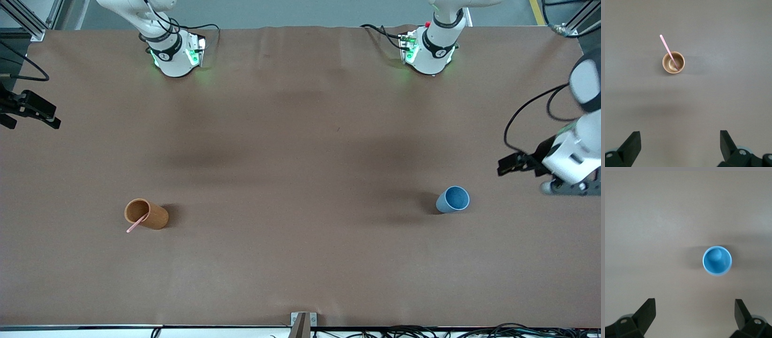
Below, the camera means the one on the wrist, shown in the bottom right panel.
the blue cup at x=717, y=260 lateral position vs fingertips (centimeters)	5.8 right
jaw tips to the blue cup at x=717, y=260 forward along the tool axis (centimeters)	29.4
